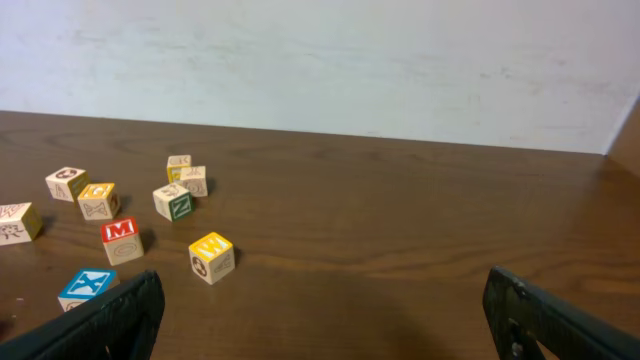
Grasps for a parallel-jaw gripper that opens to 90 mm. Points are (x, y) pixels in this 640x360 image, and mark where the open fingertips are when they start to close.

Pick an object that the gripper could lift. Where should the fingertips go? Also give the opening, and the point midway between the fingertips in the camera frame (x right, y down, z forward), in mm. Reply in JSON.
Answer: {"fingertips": [[78, 209], [126, 207]], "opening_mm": 51, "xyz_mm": [-245, 34, 368]}

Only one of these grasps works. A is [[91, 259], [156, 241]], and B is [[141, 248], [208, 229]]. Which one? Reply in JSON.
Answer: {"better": "A", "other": "finger_hits_object"}

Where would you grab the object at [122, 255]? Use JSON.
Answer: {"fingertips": [[94, 256], [152, 237]]}

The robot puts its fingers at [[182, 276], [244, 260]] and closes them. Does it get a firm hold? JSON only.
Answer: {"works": true}

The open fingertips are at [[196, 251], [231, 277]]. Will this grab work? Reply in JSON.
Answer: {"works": true}

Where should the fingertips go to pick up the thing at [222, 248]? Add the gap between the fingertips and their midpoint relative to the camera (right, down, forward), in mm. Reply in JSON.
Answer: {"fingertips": [[185, 276], [238, 252]], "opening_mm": 54, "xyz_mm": [-100, 82, 310]}

